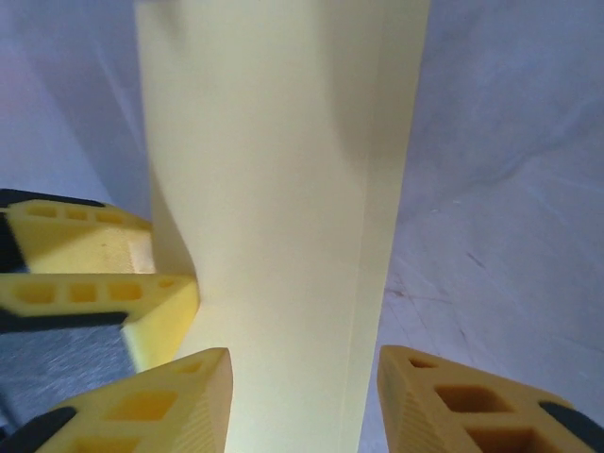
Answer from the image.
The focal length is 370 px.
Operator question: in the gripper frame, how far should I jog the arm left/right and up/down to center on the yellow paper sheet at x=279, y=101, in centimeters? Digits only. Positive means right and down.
(-0.7, -5.7)
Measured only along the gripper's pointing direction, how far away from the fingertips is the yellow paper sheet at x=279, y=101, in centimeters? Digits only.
5.1
